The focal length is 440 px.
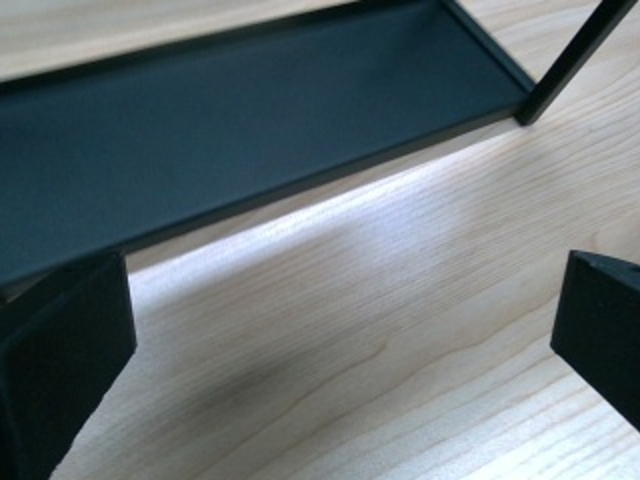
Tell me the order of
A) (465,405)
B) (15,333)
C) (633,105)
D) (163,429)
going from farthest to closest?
(633,105) > (465,405) > (163,429) > (15,333)

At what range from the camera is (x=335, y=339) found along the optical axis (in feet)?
0.701

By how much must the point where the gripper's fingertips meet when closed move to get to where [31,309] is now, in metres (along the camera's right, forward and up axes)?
(-0.049, -0.048, -0.003)

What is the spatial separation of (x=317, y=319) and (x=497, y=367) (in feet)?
0.306

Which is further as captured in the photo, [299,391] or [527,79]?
[527,79]

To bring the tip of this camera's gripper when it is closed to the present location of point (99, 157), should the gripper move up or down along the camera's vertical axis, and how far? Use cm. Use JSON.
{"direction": "up", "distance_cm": 4.9}

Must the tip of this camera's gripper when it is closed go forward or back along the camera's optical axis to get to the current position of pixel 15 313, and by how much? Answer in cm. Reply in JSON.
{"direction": "back", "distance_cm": 5.0}

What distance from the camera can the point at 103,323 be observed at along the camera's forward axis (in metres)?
0.081

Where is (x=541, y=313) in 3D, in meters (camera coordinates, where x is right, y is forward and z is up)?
(0.117, 0.236, -0.039)

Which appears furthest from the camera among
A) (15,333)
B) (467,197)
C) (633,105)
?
(633,105)

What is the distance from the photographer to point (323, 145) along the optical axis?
231 millimetres

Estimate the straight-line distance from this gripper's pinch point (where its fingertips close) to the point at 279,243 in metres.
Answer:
0.112

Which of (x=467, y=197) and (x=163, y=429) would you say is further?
(x=467, y=197)

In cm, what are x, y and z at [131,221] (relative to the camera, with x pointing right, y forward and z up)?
(-8.8, 19.7, 0.9)

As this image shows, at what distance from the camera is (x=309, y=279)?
22.0 centimetres

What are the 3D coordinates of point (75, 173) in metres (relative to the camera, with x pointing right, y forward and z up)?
(-0.118, 0.203, 0.032)

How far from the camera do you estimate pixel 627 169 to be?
276 mm

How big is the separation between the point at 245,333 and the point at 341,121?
0.409ft

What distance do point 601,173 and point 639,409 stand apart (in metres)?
0.239

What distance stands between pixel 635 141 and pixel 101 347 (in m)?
0.330

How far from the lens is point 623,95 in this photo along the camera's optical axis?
0.304m

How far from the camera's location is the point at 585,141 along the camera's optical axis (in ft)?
0.929

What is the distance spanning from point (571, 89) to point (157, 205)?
277 mm

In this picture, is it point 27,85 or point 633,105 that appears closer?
point 27,85

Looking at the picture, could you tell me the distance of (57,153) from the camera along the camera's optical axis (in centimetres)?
20.5

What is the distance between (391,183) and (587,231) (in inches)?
4.58

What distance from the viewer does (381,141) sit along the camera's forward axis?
0.238 meters
